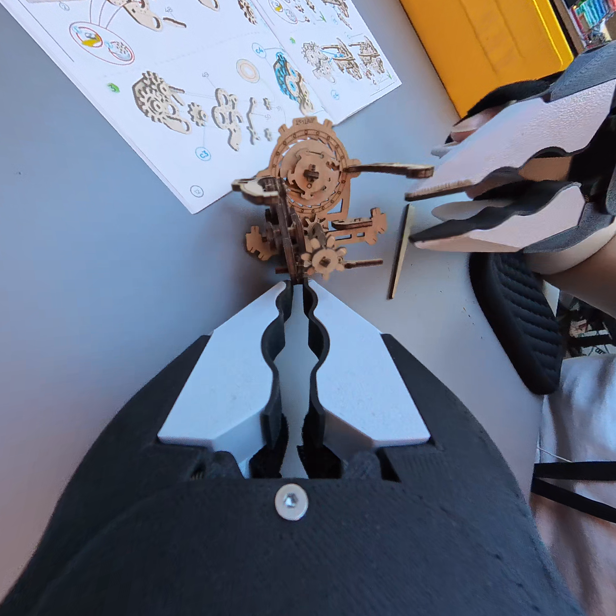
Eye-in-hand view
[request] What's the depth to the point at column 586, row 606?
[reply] 220mm
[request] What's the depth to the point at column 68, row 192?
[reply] 108mm
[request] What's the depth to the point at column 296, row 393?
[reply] 147mm
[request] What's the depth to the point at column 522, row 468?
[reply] 264mm
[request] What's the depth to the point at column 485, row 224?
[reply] 141mm
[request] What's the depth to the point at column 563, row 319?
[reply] 2461mm
